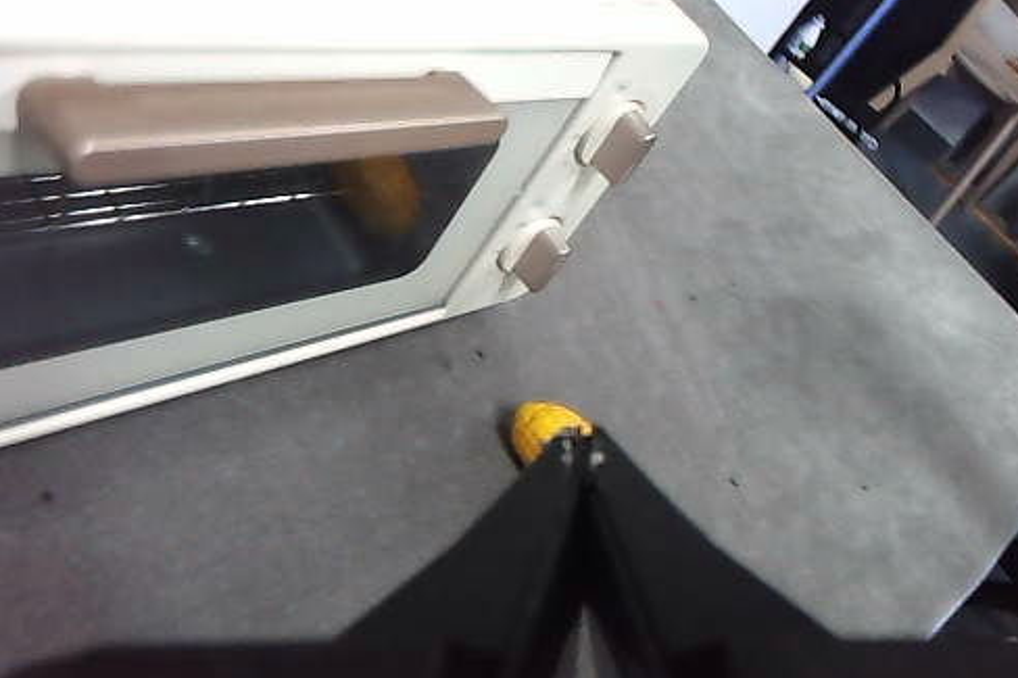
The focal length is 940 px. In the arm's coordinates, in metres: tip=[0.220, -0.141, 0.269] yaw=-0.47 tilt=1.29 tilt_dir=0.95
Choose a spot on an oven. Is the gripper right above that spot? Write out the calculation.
Oven: at (211, 19)
Going straight down, the gripper lands: below the picture
Error right in the picture ≈ -0.081 m
Error up in the picture ≈ 0.147 m
Picture right, in the arm's axes = (cos(yaw), sin(yaw)) = (cos(-0.47), sin(-0.47)) = (0.892, -0.453)
Picture up, in the arm's axes = (-sin(yaw), cos(yaw)) = (0.453, 0.892)
Move = error right × picture right + error up × picture up = -0.081 × (0.892, -0.453) + 0.147 × (0.453, 0.892) = (-0.006, 0.168) m
New position = tip + move = (0.220, -0.141) + (-0.006, 0.168) = (0.214, 0.027) m
Length of the move = √((-0.006)² + 0.168²) = 0.168 m
Lined up (within 0.02 m)? 0.168 ≥ 0.02, so no
